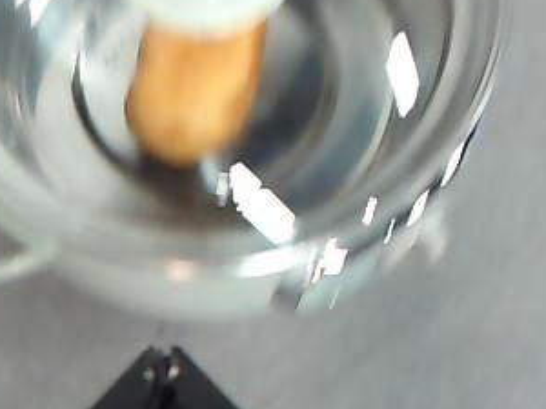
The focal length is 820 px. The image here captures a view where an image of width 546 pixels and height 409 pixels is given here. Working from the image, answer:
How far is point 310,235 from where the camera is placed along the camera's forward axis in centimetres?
31.2

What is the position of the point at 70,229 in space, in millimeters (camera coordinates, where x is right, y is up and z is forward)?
(-76, -10, 305)

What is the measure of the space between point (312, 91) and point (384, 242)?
121mm

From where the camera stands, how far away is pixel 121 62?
1.398 ft

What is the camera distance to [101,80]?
0.423 m

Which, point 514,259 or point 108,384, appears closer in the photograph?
point 108,384

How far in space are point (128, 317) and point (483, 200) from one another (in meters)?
0.202

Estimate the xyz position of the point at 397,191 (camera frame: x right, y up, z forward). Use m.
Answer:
(0.046, 0.005, 0.320)

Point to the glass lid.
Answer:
[384,8]

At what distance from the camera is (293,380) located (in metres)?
0.436

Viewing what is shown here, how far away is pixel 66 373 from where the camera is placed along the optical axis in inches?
16.90

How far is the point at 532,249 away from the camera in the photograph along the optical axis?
1.514 feet

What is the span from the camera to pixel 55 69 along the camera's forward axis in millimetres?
411

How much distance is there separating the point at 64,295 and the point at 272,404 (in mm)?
125

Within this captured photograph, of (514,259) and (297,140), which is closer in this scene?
(297,140)

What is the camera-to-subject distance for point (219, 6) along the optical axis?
0.942ft

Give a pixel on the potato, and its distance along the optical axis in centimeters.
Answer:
[195, 89], 32.8 centimeters

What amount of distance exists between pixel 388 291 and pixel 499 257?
0.061 metres
